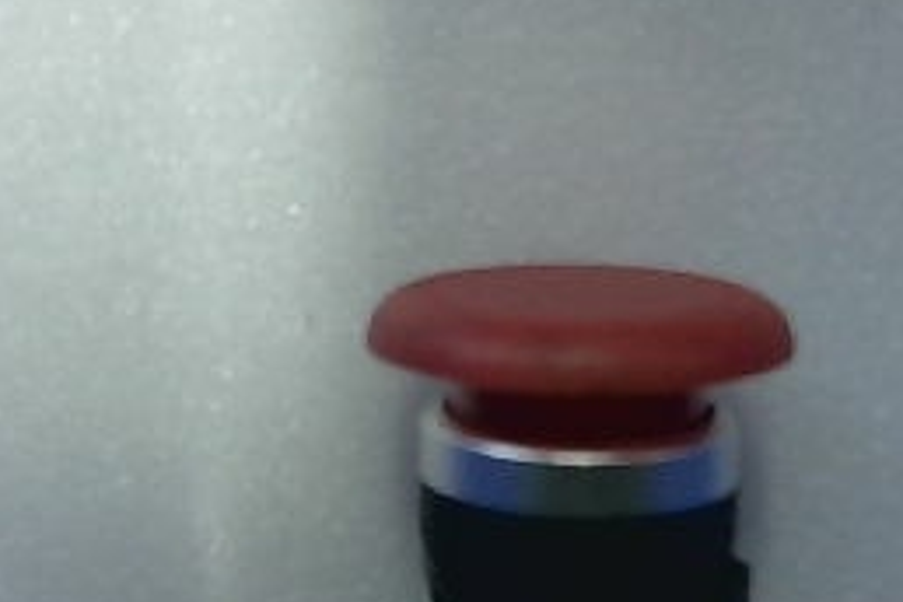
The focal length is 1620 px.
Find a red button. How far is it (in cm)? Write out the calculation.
Position in the image: (558, 351)
Opposite edges: (383, 357), (785, 357)
Size in the image = 785 - 383 = 402 px
True size ≈ 3.6 cm
Distance from the camera = focal length * true size / size in the image = 1620 * 3.6 / 402 = 14.5 cm
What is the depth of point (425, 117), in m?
0.17
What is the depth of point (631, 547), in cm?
14.1
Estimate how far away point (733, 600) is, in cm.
14.8
